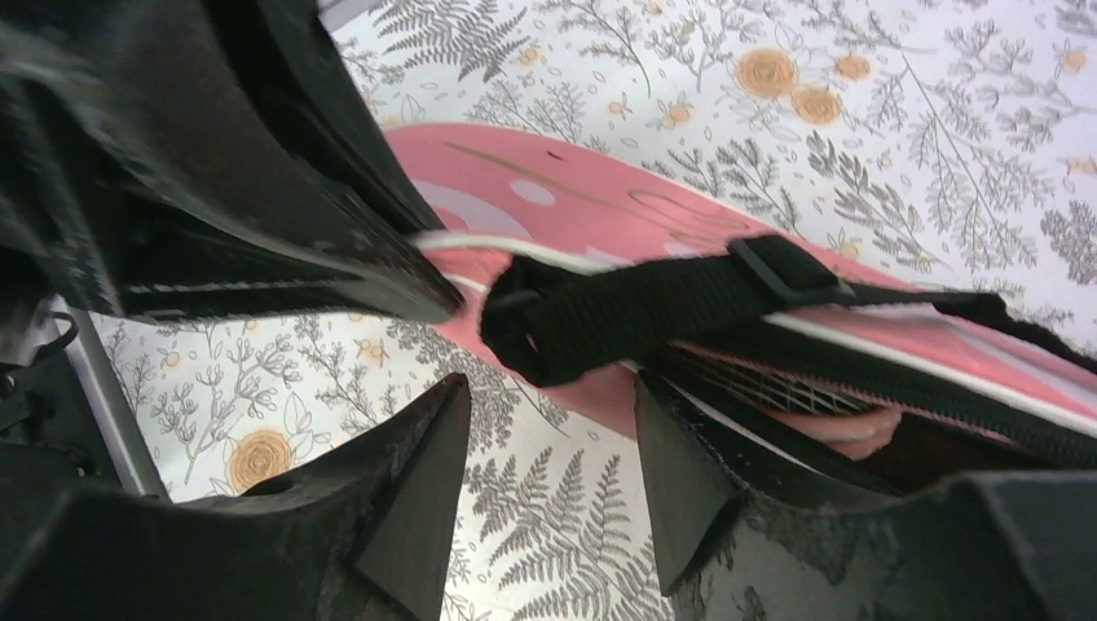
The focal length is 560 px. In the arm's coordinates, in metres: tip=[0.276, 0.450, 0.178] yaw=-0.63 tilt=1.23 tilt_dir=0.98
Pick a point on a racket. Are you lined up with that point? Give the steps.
Racket: at (789, 395)
Spot straight below the gripper: (550, 385)
Error right in the picture ≈ 0.061 m
Error up in the picture ≈ -0.005 m
Picture right, in the arm's axes = (cos(yaw), sin(yaw)) = (cos(-0.63), sin(-0.63)) = (0.808, -0.589)
Picture up, in the arm's axes = (-sin(yaw), cos(yaw)) = (0.589, 0.808)
Move = error right * picture right + error up * picture up = 0.061 * (0.808, -0.589) + (-0.005) * (0.589, 0.808) = (0.046, -0.040) m
Target = tip + move = (0.276, 0.450) + (0.046, -0.040) = (0.322, 0.410) m
Length of the move = sqrt(0.046^2 + (-0.040)^2) = 0.061 m
Lined up (within 0.02 m)? 0.061 >= 0.02, so no
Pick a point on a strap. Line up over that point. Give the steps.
Strap: at (621, 311)
Spot straight below the gripper: (550, 385)
Error right in the picture ≈ 0.019 m
Error up in the picture ≈ 0.006 m
Picture right, in the arm's axes = (cos(yaw), sin(yaw)) = (cos(-0.63), sin(-0.63)) = (0.808, -0.589)
Picture up, in the arm's axes = (-sin(yaw), cos(yaw)) = (0.589, 0.808)
Move = error right * picture right + error up * picture up = 0.019 * (0.808, -0.589) + 0.006 * (0.589, 0.808) = (0.019, -0.006) m
Target = tip + move = (0.276, 0.450) + (0.019, -0.006) = (0.295, 0.444) m
Length of the move = sqrt(0.019^2 + (-0.006)^2) = 0.01992 m
Already lined up (within 0.02 m)? 0.01992 < 0.02, so yes
